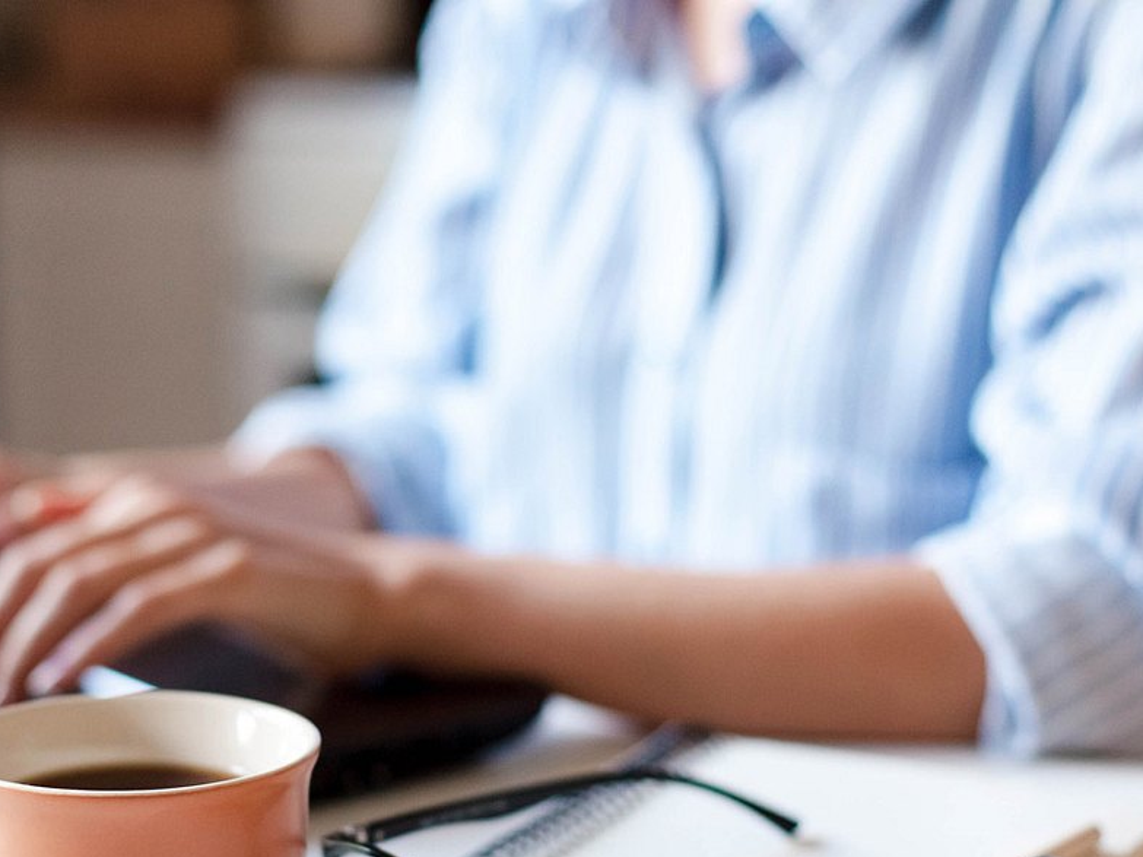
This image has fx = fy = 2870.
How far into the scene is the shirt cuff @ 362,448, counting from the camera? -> 119.2 centimeters.
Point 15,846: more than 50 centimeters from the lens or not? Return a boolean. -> True
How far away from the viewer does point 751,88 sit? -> 108.5 centimeters.
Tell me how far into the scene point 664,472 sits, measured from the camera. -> 111.8 centimeters.
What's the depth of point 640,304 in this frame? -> 113.1 centimeters.
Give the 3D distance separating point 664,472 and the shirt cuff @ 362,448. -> 13.9 centimeters.
